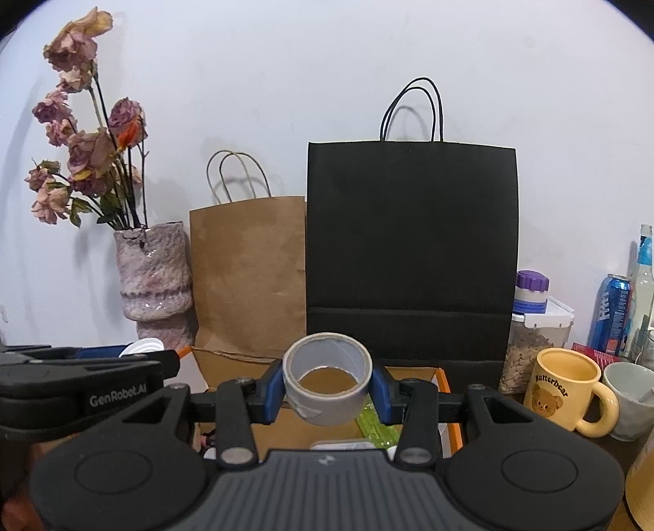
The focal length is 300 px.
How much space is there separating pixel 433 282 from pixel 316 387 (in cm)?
18.9

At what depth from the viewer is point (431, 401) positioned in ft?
0.27

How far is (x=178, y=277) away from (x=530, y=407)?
1.792 ft

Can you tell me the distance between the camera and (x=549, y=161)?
1.192 feet

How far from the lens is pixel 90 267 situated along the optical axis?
23.20 inches

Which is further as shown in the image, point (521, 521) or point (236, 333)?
point (236, 333)

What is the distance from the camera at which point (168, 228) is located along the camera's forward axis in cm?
42.2

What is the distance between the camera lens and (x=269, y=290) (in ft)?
1.40

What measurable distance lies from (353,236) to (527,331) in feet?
0.86

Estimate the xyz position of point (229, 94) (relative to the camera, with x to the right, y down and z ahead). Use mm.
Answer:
(-173, -352, 428)

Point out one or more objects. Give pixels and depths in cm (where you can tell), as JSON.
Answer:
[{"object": "grey tape roll", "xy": [327, 402], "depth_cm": 12.1}, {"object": "bottle", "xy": [644, 286]}, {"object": "grey cup", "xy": [632, 396]}, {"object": "jar", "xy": [531, 351], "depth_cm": 34.2}, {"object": "can", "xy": [611, 315]}, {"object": "yellow mug", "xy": [566, 388], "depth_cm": 25.4}]

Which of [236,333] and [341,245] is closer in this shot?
[341,245]

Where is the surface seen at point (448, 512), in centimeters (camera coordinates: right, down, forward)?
(2.0, 3.7, 3.9)

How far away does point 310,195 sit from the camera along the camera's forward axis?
0.35 m

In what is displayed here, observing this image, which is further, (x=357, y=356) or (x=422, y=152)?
(x=422, y=152)

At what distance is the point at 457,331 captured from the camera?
1.138 feet

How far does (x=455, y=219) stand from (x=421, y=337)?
147 millimetres

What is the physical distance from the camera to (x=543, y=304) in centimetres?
32.8
